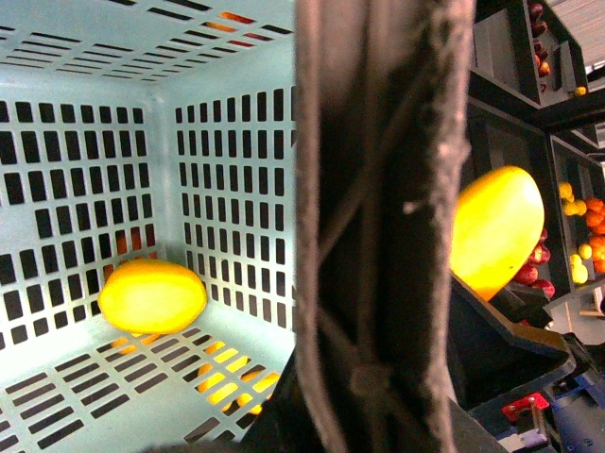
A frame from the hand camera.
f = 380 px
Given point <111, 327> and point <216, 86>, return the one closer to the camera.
point <216, 86>

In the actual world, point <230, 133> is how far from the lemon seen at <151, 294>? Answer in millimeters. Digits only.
141

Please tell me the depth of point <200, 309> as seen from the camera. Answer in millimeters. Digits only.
331

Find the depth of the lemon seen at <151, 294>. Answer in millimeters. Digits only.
298

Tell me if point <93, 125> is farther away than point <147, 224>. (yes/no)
no

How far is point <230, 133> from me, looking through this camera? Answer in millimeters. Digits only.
280

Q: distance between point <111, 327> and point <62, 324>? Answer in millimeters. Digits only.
37

